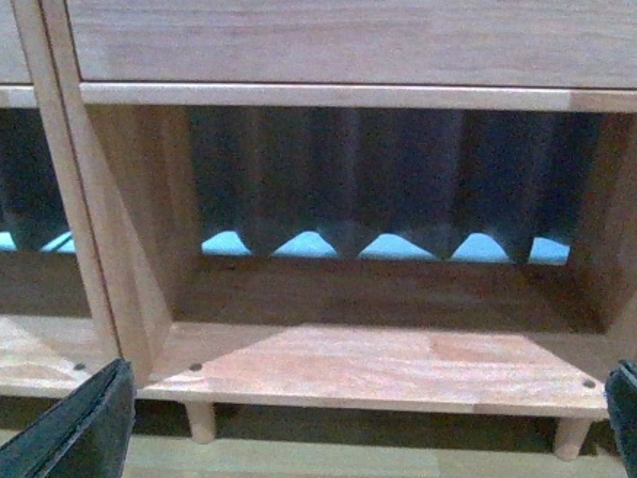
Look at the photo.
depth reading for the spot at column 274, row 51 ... 437 mm
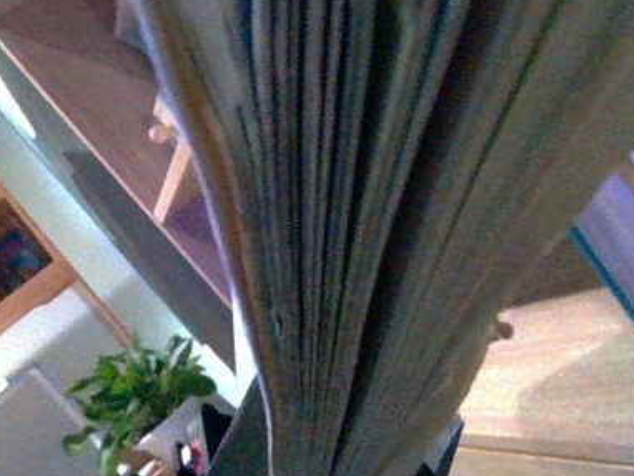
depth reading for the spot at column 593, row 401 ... 441 mm
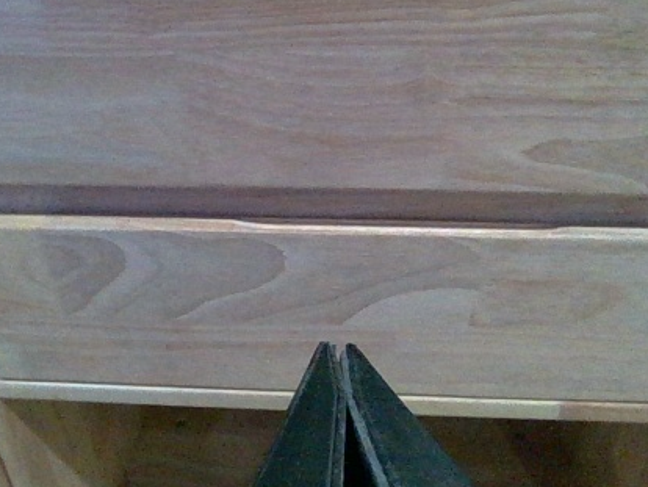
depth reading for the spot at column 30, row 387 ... 430 mm
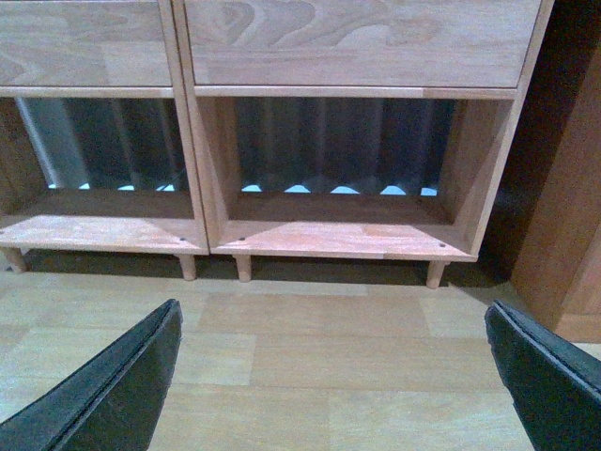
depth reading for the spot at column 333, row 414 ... 646 mm
